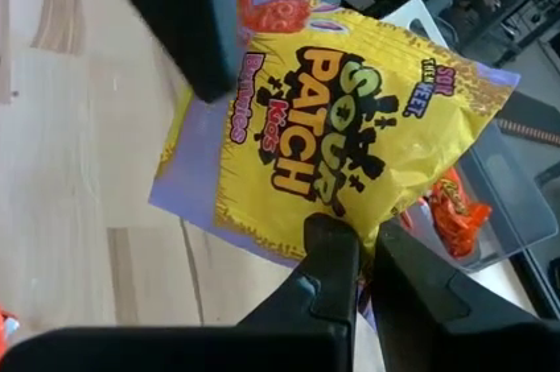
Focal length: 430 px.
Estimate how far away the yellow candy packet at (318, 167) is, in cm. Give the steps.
True size ≈ 6.5 cm
Endpoints: (280, 261), (377, 22)
Apparent size = sqrt((377 - 280)^2 + (261 - 22)^2) = 258 px
Distance = focal length * true size / apparent size = 430 * 6.5 / 258 = 10.8 cm
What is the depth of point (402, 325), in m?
0.077
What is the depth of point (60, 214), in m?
0.229
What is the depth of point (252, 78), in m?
0.109
